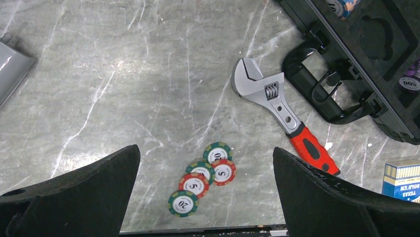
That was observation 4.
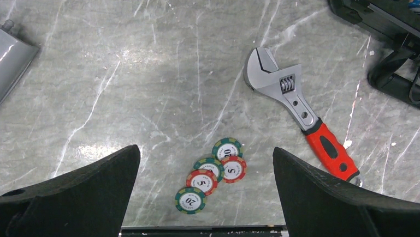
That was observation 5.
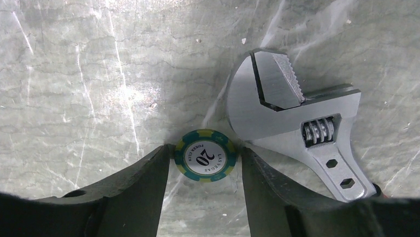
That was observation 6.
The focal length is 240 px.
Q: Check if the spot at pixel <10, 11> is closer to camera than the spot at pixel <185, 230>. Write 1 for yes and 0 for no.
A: 1
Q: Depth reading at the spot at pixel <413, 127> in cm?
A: From the lens, the spot at pixel <413, 127> is about 13.9cm away.
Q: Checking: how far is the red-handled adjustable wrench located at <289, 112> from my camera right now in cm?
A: The range from the camera to the red-handled adjustable wrench located at <289, 112> is 12.1cm.
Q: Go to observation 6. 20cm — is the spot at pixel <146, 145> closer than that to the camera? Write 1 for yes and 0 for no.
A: 1
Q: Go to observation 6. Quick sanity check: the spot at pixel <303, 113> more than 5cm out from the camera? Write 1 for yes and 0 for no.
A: 1
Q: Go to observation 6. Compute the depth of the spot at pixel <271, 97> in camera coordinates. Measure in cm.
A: Seen from the camera, the spot at pixel <271, 97> lies at a depth of 11.9cm.
